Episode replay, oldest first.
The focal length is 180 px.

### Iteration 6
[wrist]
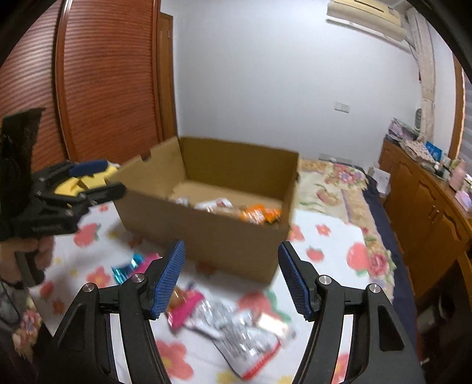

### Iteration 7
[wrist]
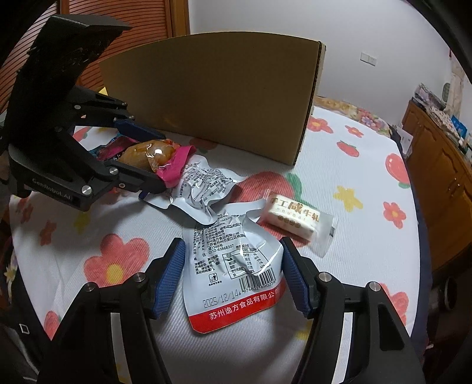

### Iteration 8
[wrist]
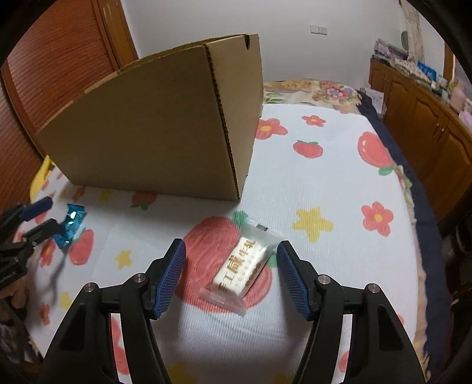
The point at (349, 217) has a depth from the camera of 0.115 metres.
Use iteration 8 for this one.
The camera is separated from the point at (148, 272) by 0.079 metres.
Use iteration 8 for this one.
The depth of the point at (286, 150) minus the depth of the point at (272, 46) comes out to -1.022 metres.
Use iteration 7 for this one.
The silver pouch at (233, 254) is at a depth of 0.093 metres.
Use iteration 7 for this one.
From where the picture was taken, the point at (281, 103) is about 0.116 metres away.
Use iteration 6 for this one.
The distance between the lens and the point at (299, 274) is 0.079 metres.
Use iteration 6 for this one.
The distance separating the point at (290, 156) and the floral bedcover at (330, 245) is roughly 0.179 metres.
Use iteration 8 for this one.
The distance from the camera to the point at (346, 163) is 0.148 metres.
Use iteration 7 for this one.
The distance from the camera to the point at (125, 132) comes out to 0.135 metres.
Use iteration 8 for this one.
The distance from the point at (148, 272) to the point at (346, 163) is 0.183 metres.
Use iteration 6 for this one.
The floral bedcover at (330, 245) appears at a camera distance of 0.270 metres.
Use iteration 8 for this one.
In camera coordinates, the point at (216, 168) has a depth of 0.115 metres.
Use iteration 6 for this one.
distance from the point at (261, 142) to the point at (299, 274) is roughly 1.922 metres
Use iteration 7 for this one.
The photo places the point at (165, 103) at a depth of 0.165 metres.
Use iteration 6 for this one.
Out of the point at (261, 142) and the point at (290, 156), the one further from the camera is the point at (261, 142).
